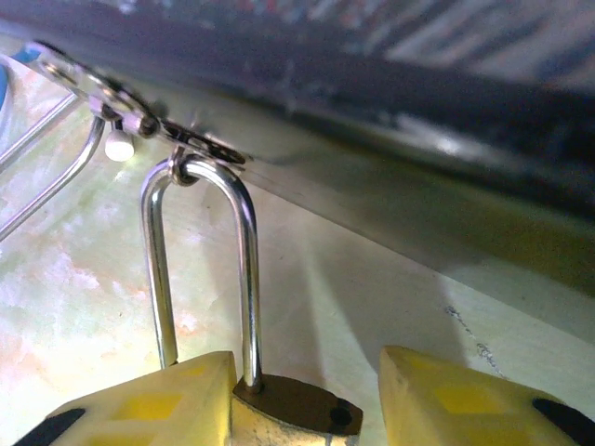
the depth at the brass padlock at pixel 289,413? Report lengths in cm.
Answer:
The brass padlock at pixel 289,413 sits about 7.8 centimeters away.
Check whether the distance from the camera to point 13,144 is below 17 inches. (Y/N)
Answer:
Y
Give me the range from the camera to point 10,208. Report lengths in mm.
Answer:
Roughly 202 millimeters from the viewpoint.
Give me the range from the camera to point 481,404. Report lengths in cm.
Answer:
Maybe 6.5 centimeters.
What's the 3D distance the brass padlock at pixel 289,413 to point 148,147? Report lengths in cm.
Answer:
That's roughly 13.0 centimeters.
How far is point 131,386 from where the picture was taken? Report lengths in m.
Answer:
The depth is 0.071 meters.
